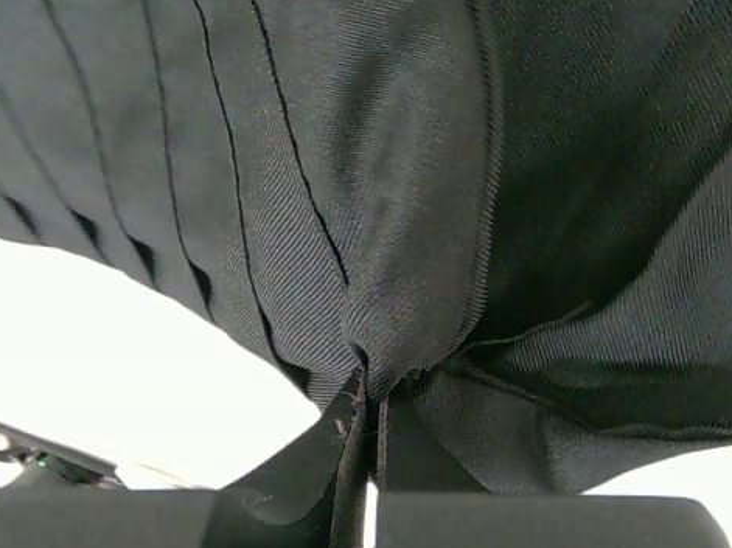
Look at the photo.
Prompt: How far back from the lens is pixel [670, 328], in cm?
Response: 15.6 cm or so.

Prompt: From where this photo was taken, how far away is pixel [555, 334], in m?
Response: Roughly 0.168 m from the viewpoint.

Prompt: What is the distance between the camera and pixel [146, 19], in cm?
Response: It's about 19.9 cm away.

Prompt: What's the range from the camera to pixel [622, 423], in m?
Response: It's roughly 0.165 m from the lens.

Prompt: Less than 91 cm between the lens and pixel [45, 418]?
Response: yep

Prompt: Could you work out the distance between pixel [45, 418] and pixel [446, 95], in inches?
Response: I'd say 20.8 in.

